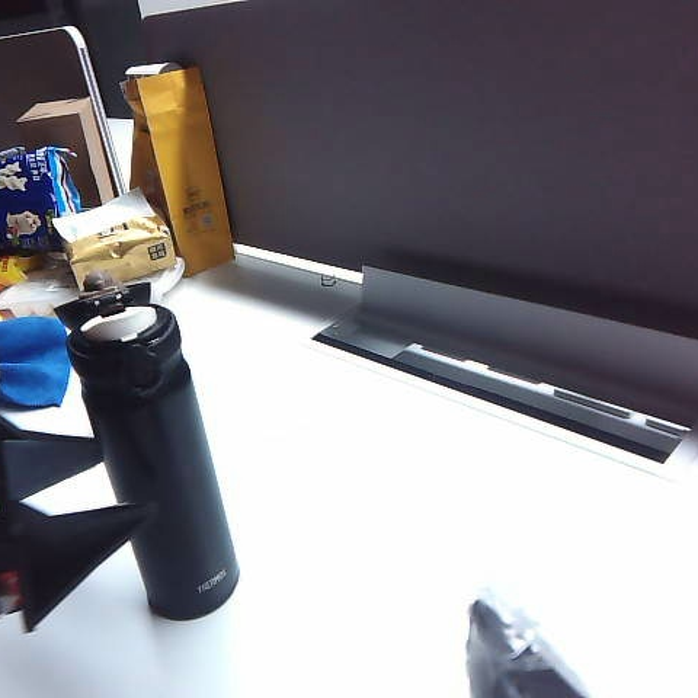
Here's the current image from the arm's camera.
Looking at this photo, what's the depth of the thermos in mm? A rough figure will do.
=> Roughly 384 millimeters from the viewpoint.
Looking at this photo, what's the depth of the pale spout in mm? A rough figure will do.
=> Roughly 356 millimeters from the viewpoint.
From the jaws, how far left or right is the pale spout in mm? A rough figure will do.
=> Should be 83 millimeters left.
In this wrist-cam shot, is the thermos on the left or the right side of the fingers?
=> Left, that's it.
